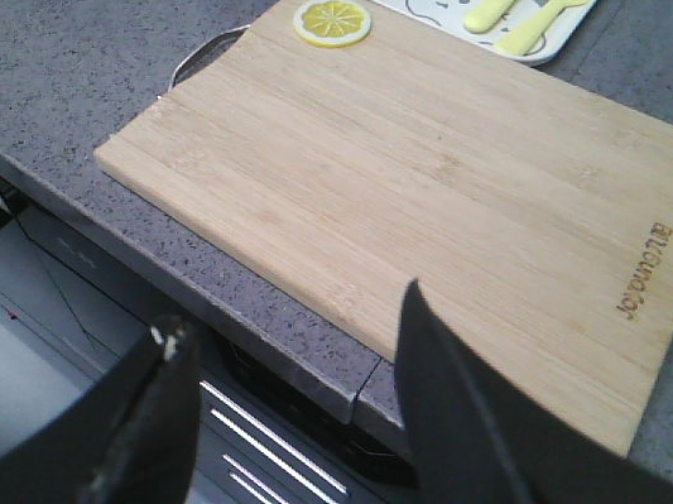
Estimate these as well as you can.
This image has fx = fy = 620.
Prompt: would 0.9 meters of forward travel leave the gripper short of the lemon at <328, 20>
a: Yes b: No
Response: b: No

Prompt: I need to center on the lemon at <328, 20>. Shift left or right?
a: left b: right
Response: b: right

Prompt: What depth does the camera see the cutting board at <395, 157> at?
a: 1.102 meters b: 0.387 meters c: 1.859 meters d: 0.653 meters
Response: b: 0.387 meters

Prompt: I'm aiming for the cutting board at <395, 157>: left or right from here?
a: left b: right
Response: b: right

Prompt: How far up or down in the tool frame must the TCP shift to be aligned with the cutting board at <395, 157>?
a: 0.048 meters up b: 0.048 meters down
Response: b: 0.048 meters down

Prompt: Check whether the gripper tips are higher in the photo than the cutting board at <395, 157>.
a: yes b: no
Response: b: no

